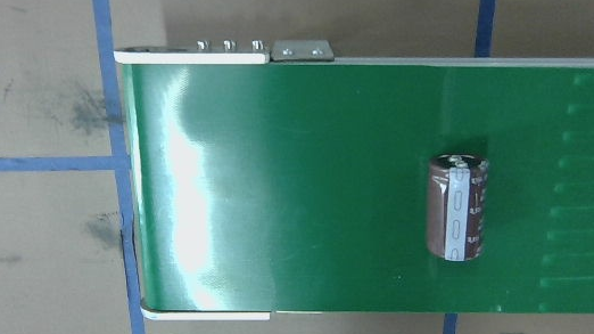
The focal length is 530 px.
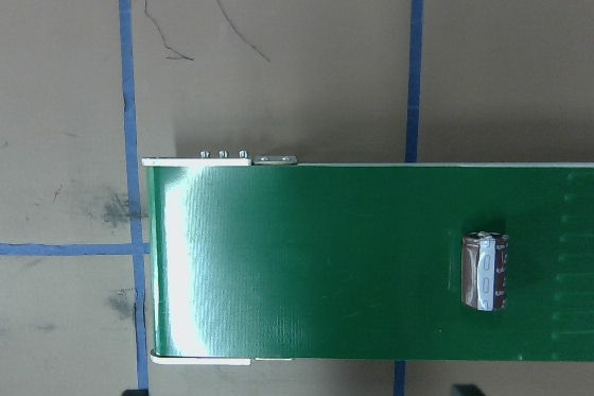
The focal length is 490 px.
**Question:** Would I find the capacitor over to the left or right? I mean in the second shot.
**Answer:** right

